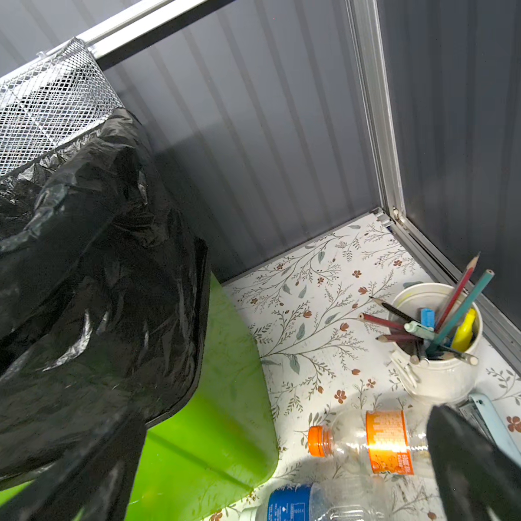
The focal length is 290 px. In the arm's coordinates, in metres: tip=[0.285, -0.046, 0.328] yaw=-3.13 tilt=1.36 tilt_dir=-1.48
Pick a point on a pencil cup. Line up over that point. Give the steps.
Pencil cup: pixel (436, 380)
Spot straight below the gripper: below the image
Offset right in the image ~ 0.083 m
Offset up in the image ~ 0.116 m
Image right, in the arm's axes = (cos(yaw), sin(yaw)) = (cos(-3.13), sin(-3.13)) = (-1.000, -0.012)
Image up, in the arm's axes = (-sin(yaw), cos(yaw)) = (0.012, -1.000)
Move = offset right * image right + offset up * image up = 0.083 * (-1.000, -0.012) + 0.116 * (0.012, -1.000) = (-0.082, -0.117) m
Goal = tip + move = (0.285, -0.046) + (-0.082, -0.117) = (0.203, -0.163) m
Distance to move = sqrt((-0.082)**2 + (-0.117)**2) = 0.143 m
Lined up before moving (within 0.02 m)? 0.143 >= 0.02, so no
